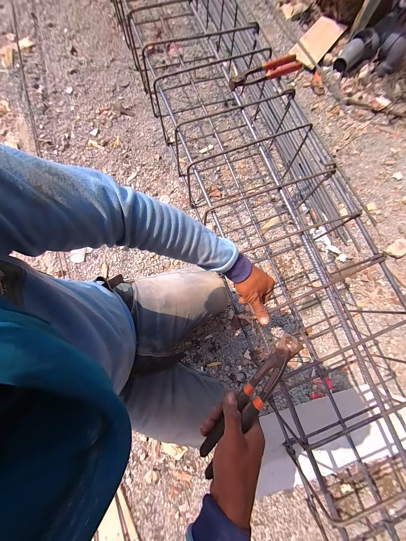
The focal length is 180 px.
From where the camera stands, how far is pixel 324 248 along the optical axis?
815mm

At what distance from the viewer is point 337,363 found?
0.720m

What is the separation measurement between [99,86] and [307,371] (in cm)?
167.5

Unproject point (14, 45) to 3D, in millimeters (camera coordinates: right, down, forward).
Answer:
(-978, -1172, 941)

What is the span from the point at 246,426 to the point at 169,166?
98.7cm

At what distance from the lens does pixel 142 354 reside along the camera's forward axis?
43.2 centimetres

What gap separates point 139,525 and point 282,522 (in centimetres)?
49.6

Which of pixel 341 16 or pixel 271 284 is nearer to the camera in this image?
pixel 271 284

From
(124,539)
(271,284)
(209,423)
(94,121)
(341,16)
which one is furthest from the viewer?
(341,16)

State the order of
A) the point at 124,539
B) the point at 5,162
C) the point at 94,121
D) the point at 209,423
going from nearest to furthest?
1. the point at 5,162
2. the point at 209,423
3. the point at 124,539
4. the point at 94,121

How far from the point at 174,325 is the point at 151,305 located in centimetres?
8.4

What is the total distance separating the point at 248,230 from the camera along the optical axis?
2.712 feet

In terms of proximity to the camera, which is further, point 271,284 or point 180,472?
point 180,472

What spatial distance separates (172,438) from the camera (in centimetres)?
43.8

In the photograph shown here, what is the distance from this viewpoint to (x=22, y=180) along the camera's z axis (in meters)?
0.157

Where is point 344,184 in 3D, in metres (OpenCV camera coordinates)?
(0.698, -0.426, 0.893)

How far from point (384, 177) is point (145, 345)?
1318 mm

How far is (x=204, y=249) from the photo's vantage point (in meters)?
0.299

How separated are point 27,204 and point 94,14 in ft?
5.557

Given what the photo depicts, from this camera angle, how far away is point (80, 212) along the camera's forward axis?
194 millimetres

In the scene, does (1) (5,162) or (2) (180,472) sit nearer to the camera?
(1) (5,162)

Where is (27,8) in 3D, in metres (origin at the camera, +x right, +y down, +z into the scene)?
(-0.953, -1.424, 0.985)

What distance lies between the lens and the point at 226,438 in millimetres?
229
